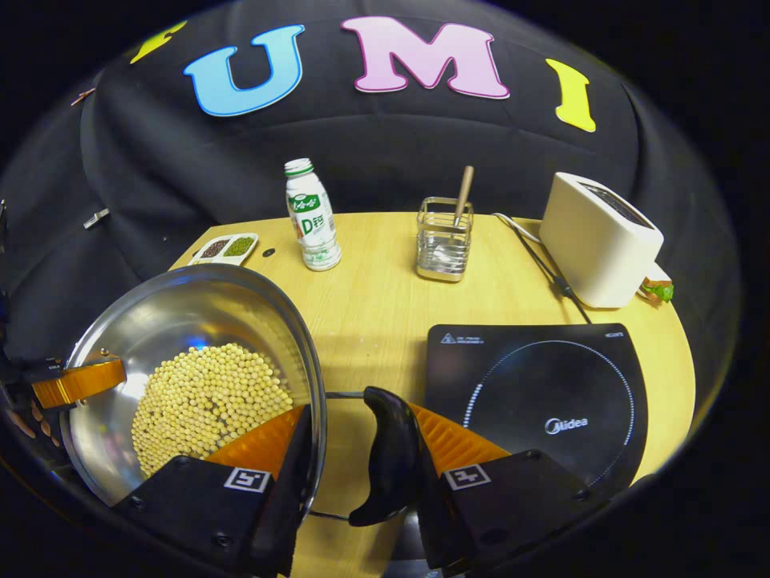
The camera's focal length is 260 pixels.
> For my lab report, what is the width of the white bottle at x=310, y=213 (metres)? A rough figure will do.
0.06
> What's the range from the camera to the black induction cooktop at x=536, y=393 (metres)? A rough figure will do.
0.18
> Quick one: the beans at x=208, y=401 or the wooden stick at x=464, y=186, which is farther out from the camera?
wooden stick
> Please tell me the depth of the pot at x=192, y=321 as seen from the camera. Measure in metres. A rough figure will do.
0.22
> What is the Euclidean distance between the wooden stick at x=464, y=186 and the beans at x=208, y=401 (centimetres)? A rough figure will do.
46
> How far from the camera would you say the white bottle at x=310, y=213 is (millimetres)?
353
